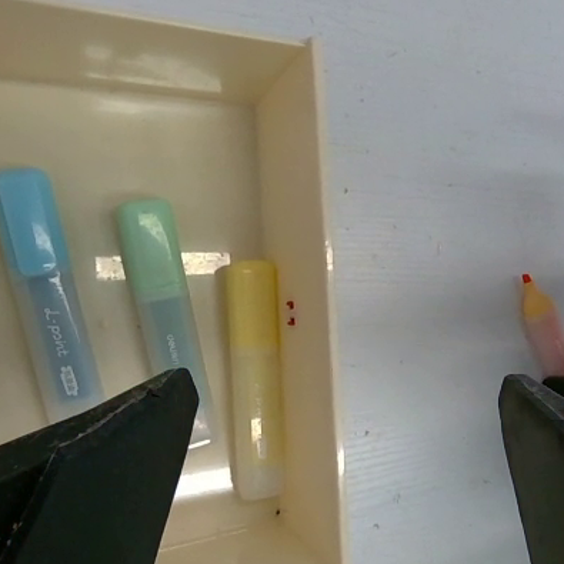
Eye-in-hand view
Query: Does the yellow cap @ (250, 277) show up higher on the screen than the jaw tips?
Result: Yes.
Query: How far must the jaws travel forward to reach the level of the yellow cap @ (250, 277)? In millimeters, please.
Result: Close to 106 mm.
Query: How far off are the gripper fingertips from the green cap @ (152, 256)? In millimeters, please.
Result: approx 144 mm
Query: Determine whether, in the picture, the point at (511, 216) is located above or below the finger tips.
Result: In the picture, the point at (511, 216) is above the finger tips.
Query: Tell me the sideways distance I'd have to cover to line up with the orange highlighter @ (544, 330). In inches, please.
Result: Something like 5 in right.
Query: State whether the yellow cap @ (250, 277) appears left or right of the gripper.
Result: It's left for the yellow cap @ (250, 277).
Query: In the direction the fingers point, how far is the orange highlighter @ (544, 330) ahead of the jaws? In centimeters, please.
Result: The orange highlighter @ (544, 330): 16 cm.
